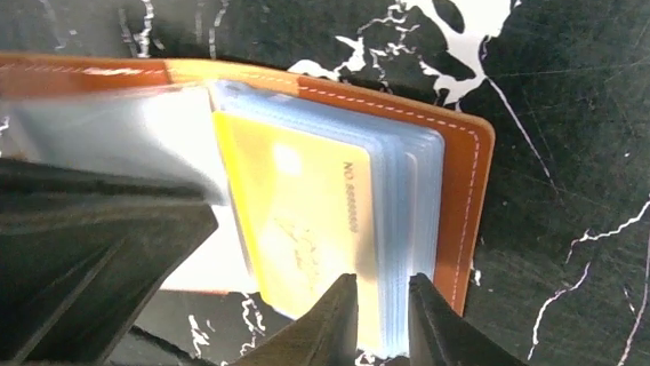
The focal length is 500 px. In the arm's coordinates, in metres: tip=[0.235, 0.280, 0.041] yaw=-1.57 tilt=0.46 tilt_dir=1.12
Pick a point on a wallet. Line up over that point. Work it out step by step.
Wallet: pixel (337, 168)
Spot straight below the gripper: (387, 271)
Gap right in the picture ~ -0.015 m
Gap up in the picture ~ 0.033 m
Picture right, in the arm's axes = (cos(yaw), sin(yaw)) = (cos(-1.57), sin(-1.57)) = (0.001, -1.000)
Picture up, in the arm's axes = (-sin(yaw), cos(yaw)) = (1.000, 0.001)
Move = gap right * picture right + gap up * picture up = -0.015 * (0.001, -1.000) + 0.033 * (1.000, 0.001) = (0.033, 0.015) m
New position = tip + move = (0.235, 0.280) + (0.033, 0.015) = (0.268, 0.295) m
Length of the move = sqrt(0.033**2 + 0.015**2) = 0.036 m
Lined up to begin with (within 0.02 m)? 0.036 >= 0.02, so no
